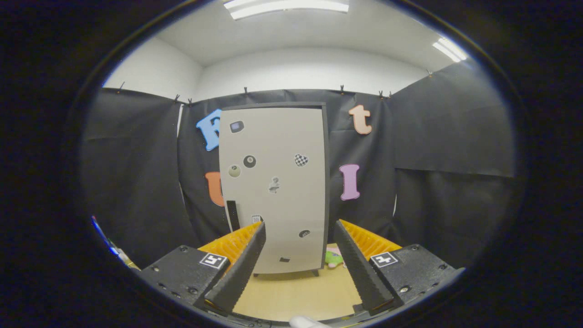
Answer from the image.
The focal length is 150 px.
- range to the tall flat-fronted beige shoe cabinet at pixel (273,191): 49.5 cm.
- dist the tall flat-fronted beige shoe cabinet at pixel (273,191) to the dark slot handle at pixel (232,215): 19.0 cm.
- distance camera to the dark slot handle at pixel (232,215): 47.9 cm.
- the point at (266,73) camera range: 109.0 cm.
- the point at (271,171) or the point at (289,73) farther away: The point at (289,73).
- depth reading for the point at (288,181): 49.5 cm.
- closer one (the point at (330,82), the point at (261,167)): The point at (261,167).
